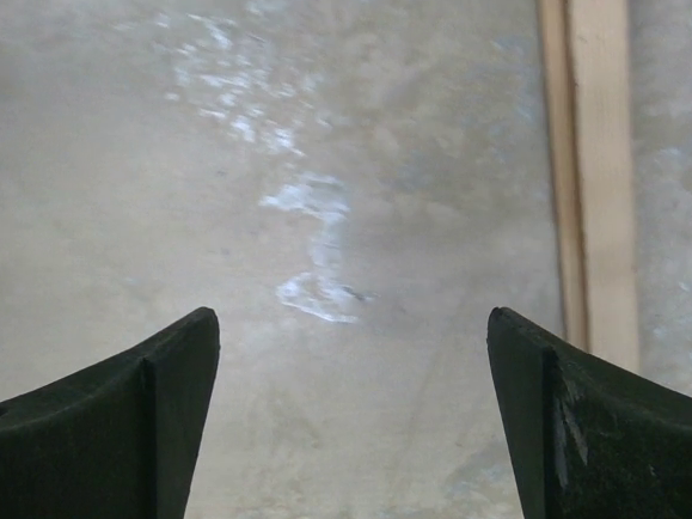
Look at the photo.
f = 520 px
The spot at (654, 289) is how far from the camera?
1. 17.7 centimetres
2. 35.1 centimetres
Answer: 1. 17.7 centimetres
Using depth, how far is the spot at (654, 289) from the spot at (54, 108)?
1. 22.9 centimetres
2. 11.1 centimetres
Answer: 1. 22.9 centimetres
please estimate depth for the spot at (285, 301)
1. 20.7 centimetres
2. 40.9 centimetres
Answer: 1. 20.7 centimetres
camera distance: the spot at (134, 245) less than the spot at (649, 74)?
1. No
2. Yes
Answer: 1. No
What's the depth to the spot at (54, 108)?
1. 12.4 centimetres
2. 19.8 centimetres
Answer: 2. 19.8 centimetres
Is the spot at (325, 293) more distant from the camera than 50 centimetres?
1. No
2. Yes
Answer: 1. No
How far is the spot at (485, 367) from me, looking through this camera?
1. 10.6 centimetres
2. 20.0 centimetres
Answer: 2. 20.0 centimetres
